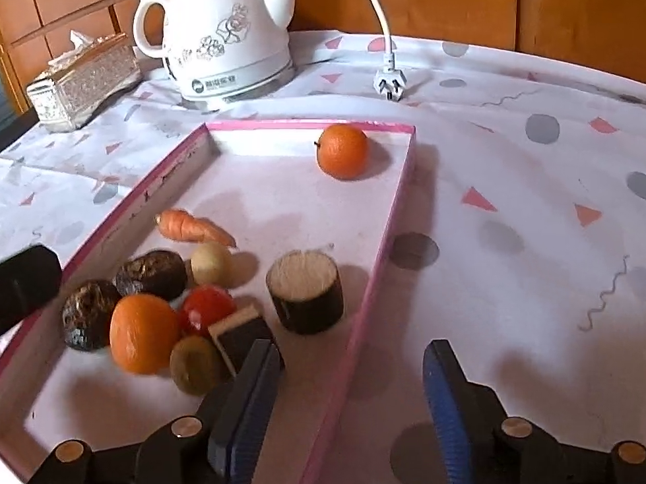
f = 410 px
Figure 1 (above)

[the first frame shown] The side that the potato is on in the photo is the left.
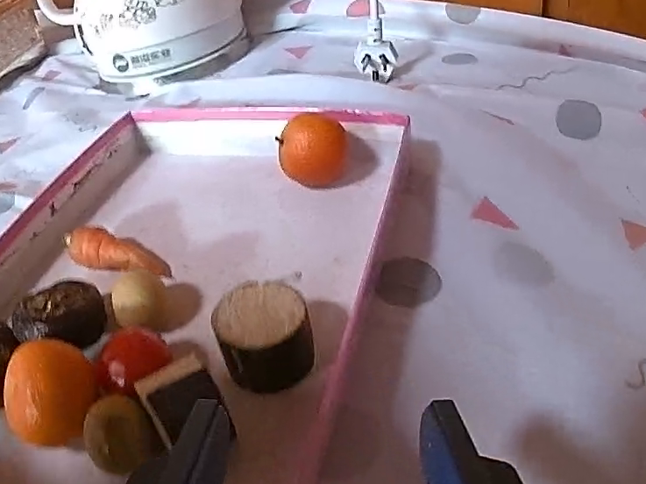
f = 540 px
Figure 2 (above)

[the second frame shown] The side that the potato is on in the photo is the left.
